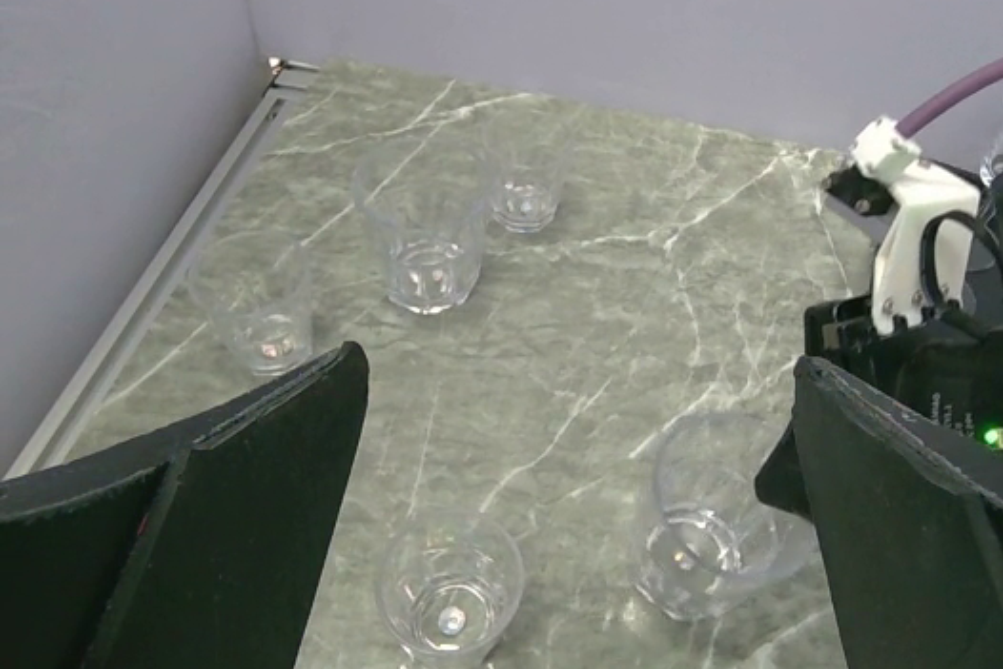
Q1. Hey, how wide's the small tumbler at <252, 286>? Answer in centimeters. Number only.
A1. 6.5

